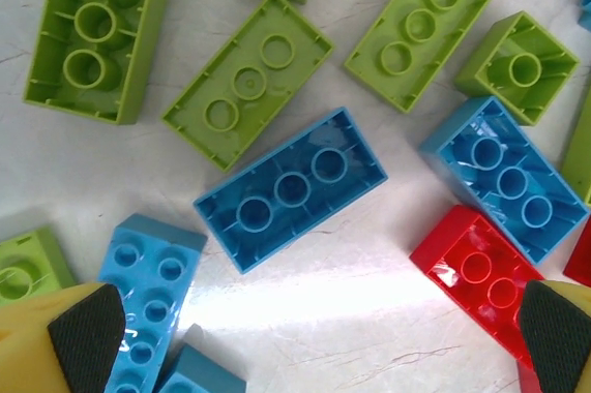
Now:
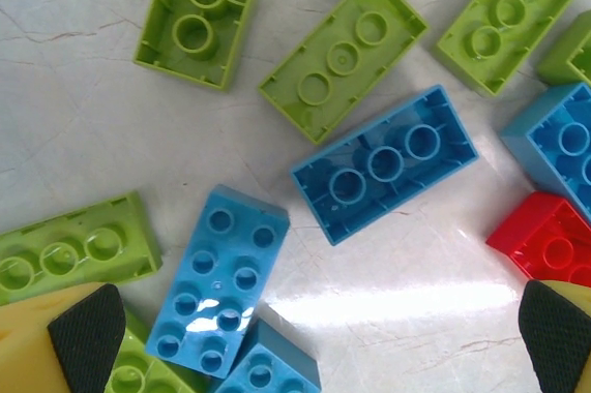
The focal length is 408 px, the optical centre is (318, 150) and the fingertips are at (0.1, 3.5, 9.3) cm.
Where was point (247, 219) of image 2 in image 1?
[155, 252]
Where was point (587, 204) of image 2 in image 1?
[506, 216]
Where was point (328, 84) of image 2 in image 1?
[234, 110]
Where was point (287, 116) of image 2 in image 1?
[193, 145]
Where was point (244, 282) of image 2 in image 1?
[155, 315]
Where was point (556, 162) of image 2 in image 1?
[475, 176]
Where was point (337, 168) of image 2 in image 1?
[243, 196]
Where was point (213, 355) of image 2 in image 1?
[128, 388]
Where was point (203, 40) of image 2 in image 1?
[98, 74]
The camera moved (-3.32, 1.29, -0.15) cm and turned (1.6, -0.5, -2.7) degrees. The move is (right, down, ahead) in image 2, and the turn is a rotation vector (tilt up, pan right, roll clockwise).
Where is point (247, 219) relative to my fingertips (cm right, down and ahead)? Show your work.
Match in image 1: (155, 252)
Lens distortion: small
With the camera's turn undone = (155, 252) rotated by (-1.6, 0.5, 2.7) degrees = (153, 256)
Shift in x = 153 - 247 = -94 px
Pixels from centre = 153 - 318 = -165 px
Depth = (focal length * move right - pixels from centre * move ahead) / shift = (408 * (-3.32) - (-165) * (-0.15)) / (-94) = (-1354.56 - 24.75) / (-94) = -1379.31 / (-94) = 14.7 cm
Right of the camera = (x - centre x) * depth / focal length = (247 - 318) * 14.7 / 408 = -2.6 cm
Down from the camera = (y - centre y) * depth / focal length = (219 - 150) * 14.7 / 408 = 2.5 cm
From the fingertips = (right, down, depth) - fingertips = (-2.6, 2.5, 14.7) - (0.1, 3.5, 9.3) = (-2.7, -1.0, 5.4) cm
Between the fingers? no
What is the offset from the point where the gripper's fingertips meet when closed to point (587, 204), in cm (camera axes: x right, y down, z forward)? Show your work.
Match in image 1: (506, 216)
Lens distortion: small
With the camera's turn undone = (506, 216) rotated by (-1.6, 0.5, 2.7) degrees = (508, 237)
Shift in x = 508 - 587 = -79 px
Pixels from centre = 508 - 318 = 190 px
Depth = (focal length * move right - pixels from centre * move ahead) / shift = (408 * (-3.32) - 190 * (-0.15)) / (-79) = (-1354.56 - (-28.5)) / (-79) = -1326.06 / (-79) = 16.8 cm
Right of the camera ~ 11.3 cm
Down from the camera ~ 2.2 cm
From the fingertips = (right, down, depth) - fingertips = (11.3, 2.2, 16.8) - (0.1, 3.5, 9.3) = (11.2, -1.3, 7.5) cm
Between the fingers? no
